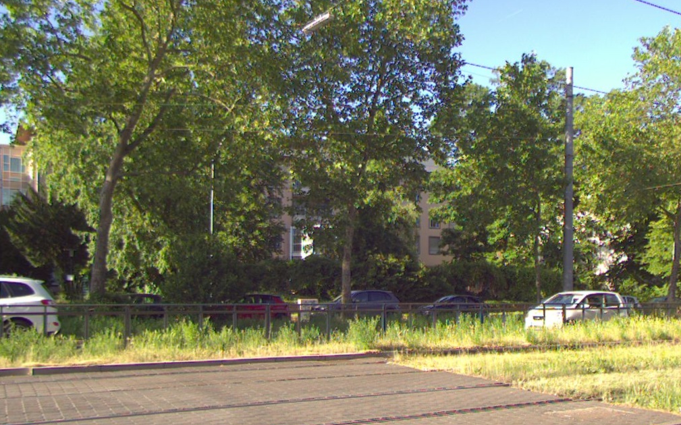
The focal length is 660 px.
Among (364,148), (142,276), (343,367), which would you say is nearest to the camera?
(343,367)

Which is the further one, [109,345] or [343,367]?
[109,345]

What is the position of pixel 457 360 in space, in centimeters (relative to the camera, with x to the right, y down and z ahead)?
(193, 235, 1075)

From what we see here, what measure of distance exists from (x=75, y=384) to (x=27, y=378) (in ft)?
2.73

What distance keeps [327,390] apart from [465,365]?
3.16 m

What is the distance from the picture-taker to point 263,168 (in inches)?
2433

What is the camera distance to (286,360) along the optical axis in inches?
451

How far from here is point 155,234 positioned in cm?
4005

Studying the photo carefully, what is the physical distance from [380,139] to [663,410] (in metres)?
22.2

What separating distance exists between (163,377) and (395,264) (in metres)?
36.0

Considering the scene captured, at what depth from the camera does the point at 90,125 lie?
36481mm

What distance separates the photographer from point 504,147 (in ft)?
113

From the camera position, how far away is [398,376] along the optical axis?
9353mm

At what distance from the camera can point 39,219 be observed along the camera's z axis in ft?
161

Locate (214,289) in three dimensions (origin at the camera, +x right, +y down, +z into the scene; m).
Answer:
(-4.02, 2.39, 21.21)

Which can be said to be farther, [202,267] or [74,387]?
[202,267]

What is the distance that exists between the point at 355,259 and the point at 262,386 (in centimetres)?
3679

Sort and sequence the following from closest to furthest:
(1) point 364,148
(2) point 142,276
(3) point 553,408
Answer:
(3) point 553,408, (1) point 364,148, (2) point 142,276

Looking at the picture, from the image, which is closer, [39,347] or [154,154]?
[39,347]

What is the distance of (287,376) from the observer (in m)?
9.28

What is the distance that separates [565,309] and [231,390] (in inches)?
587

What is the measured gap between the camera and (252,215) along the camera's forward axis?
57.7 meters

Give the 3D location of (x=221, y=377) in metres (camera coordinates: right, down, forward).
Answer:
(-1.67, 2.24, 9.21)
